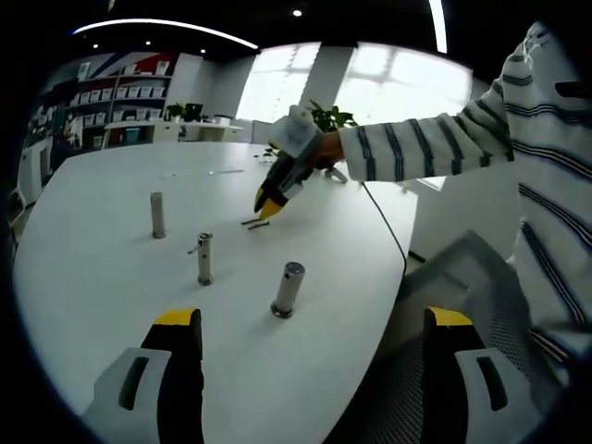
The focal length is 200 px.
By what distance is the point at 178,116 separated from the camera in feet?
7.366

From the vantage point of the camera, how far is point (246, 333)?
16.6cm

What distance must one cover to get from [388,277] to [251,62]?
4.952m

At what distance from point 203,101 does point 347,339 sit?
600.2 centimetres

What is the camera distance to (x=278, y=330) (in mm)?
181

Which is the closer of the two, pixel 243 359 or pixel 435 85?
pixel 243 359

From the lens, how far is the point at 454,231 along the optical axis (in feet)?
6.300

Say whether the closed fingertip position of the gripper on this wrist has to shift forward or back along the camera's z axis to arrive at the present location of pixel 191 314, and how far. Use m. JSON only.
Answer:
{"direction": "back", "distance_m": 0.030}

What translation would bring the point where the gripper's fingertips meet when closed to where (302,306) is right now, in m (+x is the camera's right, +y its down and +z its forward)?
(-0.011, 0.037, 0.104)

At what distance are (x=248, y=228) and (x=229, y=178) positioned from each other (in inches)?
10.75

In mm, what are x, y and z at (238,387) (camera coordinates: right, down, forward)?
(-59, 133, 113)

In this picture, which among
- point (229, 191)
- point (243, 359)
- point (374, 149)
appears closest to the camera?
point (243, 359)

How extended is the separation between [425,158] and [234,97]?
4768 mm

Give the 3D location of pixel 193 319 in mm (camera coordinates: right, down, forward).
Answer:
(-62, 50, 83)

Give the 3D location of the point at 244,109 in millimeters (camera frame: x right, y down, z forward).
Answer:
(-1376, -2486, 3485)

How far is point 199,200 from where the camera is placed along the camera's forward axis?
14.31 inches

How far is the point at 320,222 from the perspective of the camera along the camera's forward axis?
17.44 inches

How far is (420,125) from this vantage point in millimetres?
283

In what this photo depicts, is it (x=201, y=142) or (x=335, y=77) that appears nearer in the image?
(x=201, y=142)

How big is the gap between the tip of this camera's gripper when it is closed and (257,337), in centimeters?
9.0

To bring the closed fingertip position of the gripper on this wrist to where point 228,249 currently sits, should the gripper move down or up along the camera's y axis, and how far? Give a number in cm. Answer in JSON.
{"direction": "up", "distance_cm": 2.5}

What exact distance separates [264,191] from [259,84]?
408.5 centimetres

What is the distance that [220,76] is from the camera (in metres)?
3.723

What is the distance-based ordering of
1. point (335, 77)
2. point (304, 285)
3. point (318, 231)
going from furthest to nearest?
point (335, 77) > point (318, 231) > point (304, 285)

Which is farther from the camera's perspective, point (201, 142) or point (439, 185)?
point (439, 185)

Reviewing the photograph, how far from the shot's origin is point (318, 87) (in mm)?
2456

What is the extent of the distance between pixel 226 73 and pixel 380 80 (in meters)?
4.037
